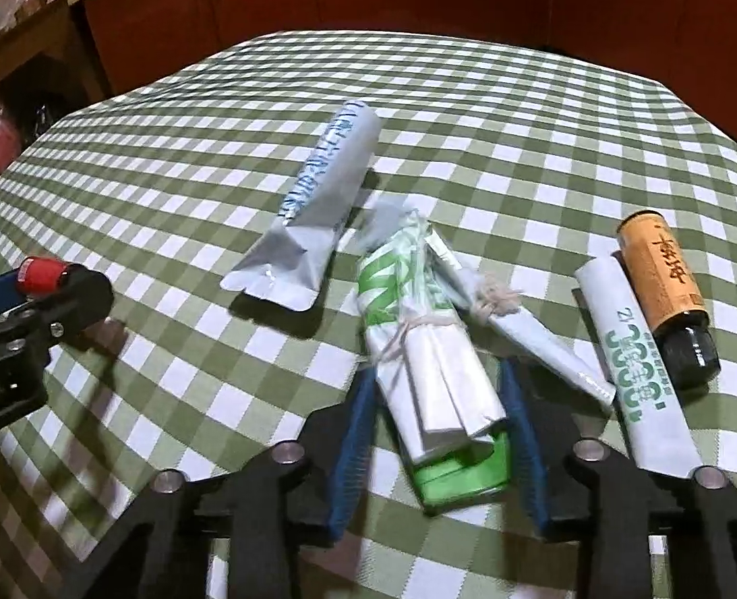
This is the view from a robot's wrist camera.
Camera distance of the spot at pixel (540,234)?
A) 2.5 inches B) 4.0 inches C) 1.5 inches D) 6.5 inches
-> D
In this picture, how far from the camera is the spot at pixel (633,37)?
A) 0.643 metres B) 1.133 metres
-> B
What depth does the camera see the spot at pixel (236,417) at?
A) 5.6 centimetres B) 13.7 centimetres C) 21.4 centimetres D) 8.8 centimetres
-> B
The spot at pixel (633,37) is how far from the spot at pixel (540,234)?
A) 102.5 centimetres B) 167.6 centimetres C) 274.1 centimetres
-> B
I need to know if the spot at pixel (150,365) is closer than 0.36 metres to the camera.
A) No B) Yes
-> B
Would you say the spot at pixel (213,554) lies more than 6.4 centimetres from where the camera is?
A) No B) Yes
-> B
